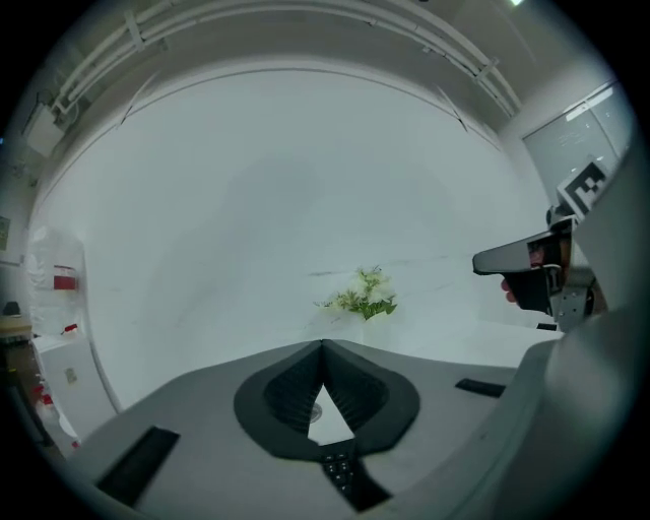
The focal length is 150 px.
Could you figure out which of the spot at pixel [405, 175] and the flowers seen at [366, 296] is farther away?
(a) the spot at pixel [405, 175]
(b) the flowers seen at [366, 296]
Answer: a
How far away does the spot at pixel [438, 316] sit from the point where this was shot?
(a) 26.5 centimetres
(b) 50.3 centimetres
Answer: b
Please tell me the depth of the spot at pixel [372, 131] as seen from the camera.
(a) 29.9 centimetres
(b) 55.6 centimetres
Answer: b
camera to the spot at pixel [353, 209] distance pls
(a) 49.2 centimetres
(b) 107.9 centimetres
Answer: a
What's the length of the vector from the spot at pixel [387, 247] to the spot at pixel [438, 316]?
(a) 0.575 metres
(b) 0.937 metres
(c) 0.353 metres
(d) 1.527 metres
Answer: c
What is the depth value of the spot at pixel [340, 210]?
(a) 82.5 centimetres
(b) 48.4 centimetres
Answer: b
